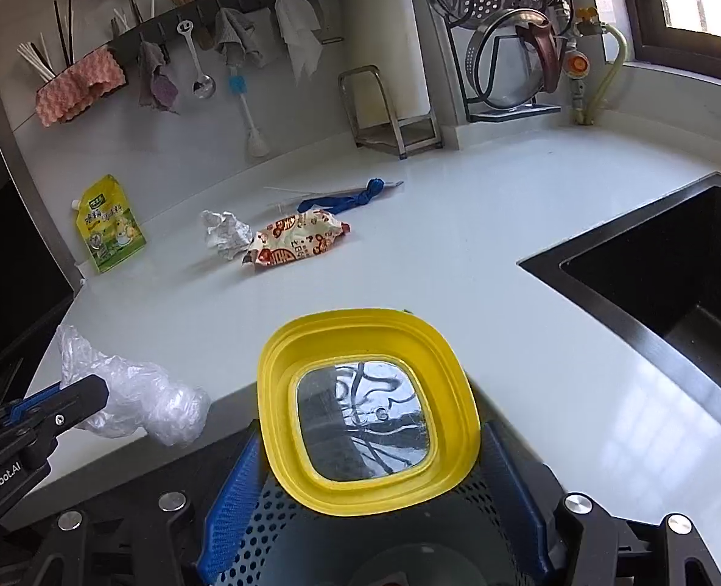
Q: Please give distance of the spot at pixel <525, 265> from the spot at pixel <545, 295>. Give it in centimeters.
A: 3.9 cm
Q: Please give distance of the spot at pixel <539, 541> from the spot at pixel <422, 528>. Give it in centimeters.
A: 37.1 cm
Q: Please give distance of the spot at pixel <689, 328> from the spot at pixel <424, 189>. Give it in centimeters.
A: 42.1 cm
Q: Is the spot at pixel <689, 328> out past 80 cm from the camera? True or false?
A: False
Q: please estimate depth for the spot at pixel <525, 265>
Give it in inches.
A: 10.6 in
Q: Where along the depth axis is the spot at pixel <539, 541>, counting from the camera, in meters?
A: 0.059 m
